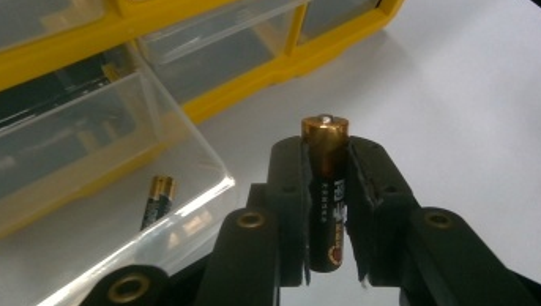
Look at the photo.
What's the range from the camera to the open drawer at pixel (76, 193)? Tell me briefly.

Somewhere near 8.8 inches.

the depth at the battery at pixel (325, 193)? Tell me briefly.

I'd say 3.6 inches.

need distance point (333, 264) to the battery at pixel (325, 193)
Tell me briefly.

About 0.9 inches.

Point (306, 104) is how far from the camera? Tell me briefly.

Maybe 11.6 inches.

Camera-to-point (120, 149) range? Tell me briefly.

Roughly 8.3 inches from the viewpoint.

